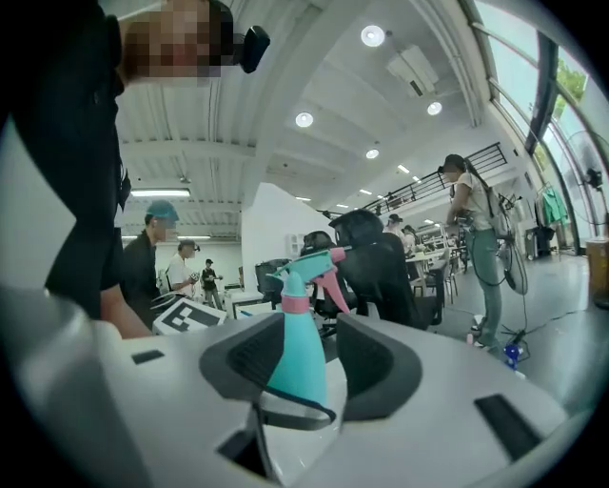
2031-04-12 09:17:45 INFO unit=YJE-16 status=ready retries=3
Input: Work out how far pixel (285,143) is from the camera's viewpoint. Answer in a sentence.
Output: The camera is 4.41 m from pixel (285,143).
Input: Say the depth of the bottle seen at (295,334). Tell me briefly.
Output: 0.13 m from the camera.
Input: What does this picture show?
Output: A teal spray bottle with a pink trigger sits between the dark jaws of a gripper, with people in a large white room behind it.
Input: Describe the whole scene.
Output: A wide fisheye view shows a bright, high-ceilinged room with white walls, round ceiling lights and tall windows on the right. Several people are standing or sitting around the room, near tables and dark chairs. In the foreground, a gripper with dark pads is around a teal and pink spray bottle.
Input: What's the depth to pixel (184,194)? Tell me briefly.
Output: Roughly 1.95 m.
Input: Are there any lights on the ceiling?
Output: Yes, there are several.
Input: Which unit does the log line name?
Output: YJE-16
